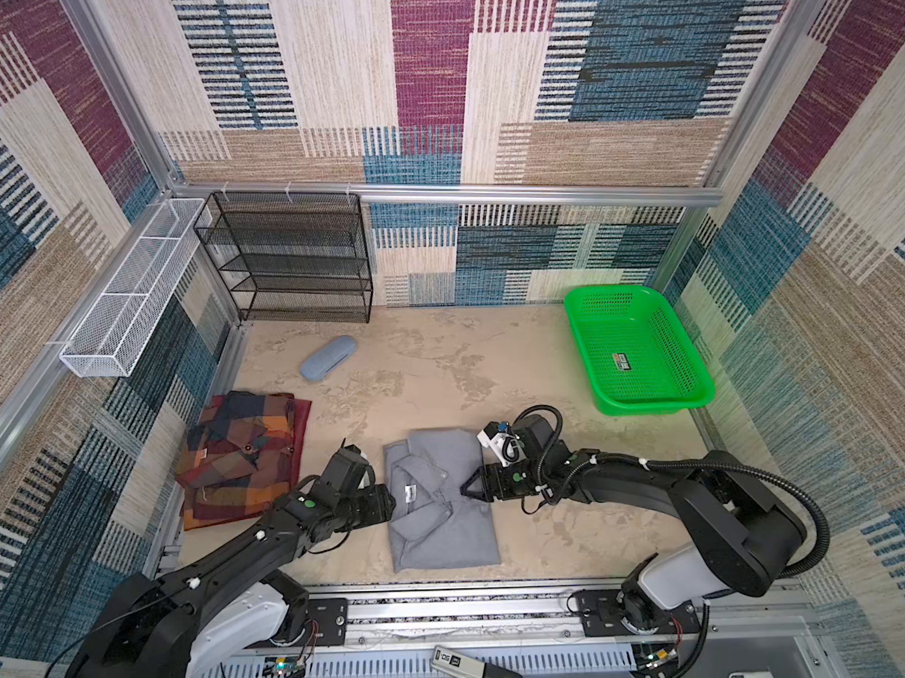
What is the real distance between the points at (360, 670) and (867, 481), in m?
0.846
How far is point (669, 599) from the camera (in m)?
0.613
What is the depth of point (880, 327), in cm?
62.7
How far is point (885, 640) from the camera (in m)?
0.644
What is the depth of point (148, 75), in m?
0.791
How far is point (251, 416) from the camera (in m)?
0.933
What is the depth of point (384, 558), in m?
0.815
